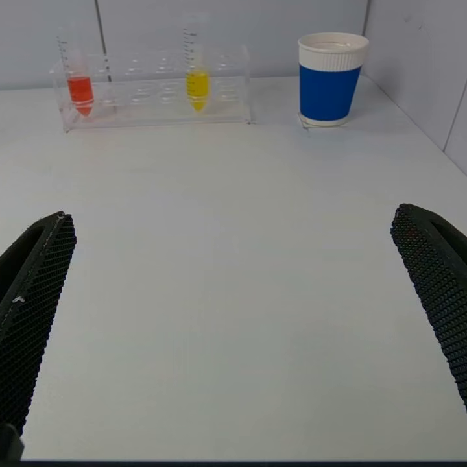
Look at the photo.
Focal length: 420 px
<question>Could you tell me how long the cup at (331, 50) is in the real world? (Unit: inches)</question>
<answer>4.2 in.</answer>
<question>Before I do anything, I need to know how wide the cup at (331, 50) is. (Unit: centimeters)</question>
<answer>6.3 cm.</answer>
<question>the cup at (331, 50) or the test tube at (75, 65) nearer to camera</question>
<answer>The cup.</answer>
